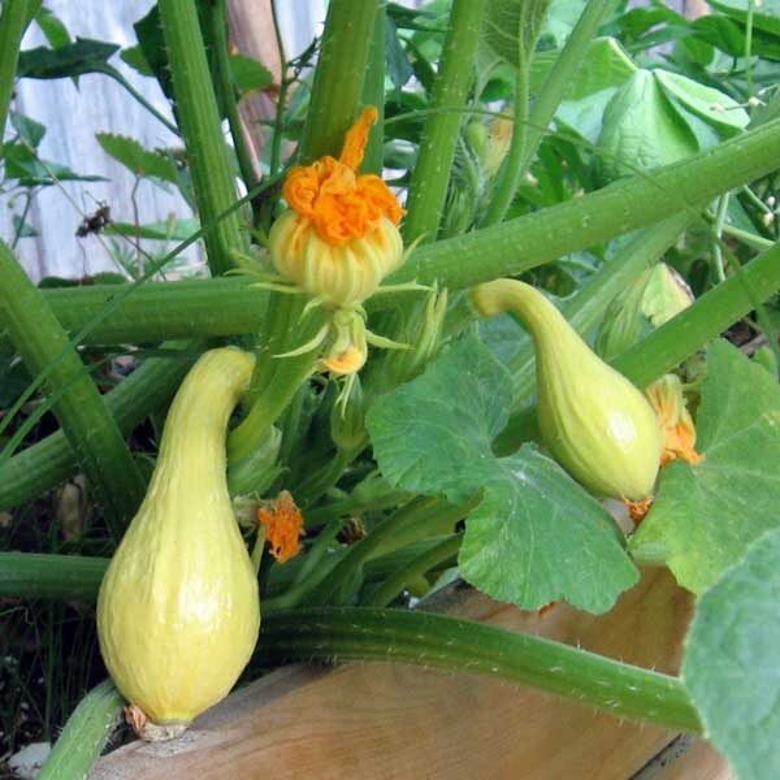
5.2 inches wide hole, the yellow crookneck squash near x=183, y=567 pass or not
Answer yes or no. yes
what is distance of the green leaf near x=515, y=489 to the camera
In inches, please. Use a full sentence. The z-distance from the camera to the green leaf near x=515, y=489 is 32.7 inches.
how wide would u say the green stem near x=480, y=658 is
In inches, please. Use a full sentence. The real-world width of the green stem near x=480, y=658 is close to 0.9 inches.
How much length does the yellow crookneck squash near x=183, y=567 have (inches)? Use a full sentence. Physically, the yellow crookneck squash near x=183, y=567 is about 6.9 inches in length.
How big is the green leaf near x=515, y=489 along its longest side (inches)? Use a full sentence. Based on the photo, the length of the green leaf near x=515, y=489 is estimated at 5.5 inches.
What depth does the camera see the yellow crookneck squash near x=183, y=567 at (inches)? Use a full sentence. The yellow crookneck squash near x=183, y=567 lies at roughly 31.0 inches from the camera.
